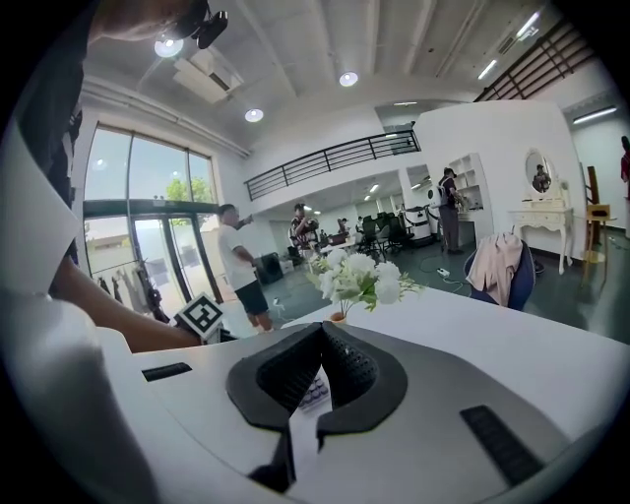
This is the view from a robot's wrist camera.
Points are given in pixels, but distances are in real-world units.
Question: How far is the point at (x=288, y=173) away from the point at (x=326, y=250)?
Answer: 3.45 m

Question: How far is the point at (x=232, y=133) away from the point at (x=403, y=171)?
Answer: 6.00 m

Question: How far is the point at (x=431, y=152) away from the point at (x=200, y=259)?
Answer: 6.72 m

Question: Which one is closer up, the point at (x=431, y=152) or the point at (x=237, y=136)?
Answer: the point at (x=431, y=152)

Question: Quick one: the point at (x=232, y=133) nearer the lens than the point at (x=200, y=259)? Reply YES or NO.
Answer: NO

